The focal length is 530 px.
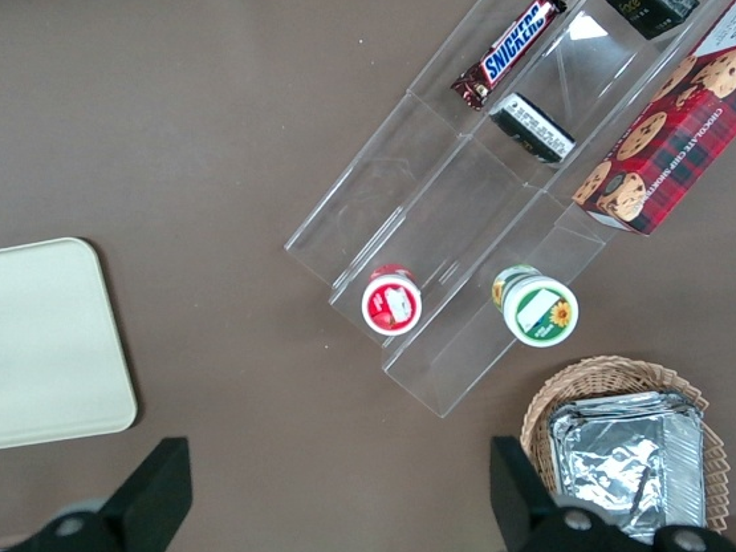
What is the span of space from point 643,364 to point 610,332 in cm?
4.9

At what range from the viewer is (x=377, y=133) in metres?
0.594

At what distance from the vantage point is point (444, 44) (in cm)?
57.0

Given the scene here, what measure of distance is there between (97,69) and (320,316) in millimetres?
381

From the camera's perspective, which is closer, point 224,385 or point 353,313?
point 353,313

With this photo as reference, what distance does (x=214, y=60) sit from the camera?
0.592 metres

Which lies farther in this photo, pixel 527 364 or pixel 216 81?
pixel 527 364

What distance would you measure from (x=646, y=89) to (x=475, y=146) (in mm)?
178

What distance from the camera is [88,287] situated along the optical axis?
0.656 meters

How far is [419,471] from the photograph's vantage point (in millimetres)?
681

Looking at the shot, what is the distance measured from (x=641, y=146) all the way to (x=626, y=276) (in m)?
0.252

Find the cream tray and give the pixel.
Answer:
[24,344]

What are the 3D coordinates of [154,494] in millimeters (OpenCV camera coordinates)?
(-47, 48, 120)

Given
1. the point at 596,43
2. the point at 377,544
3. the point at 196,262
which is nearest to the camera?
the point at 596,43

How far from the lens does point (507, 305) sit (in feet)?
1.340

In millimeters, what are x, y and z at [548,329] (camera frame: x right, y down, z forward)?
(137, 41, 398)

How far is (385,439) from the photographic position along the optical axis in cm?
67.5

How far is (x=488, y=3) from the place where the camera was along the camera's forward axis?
1.829 ft
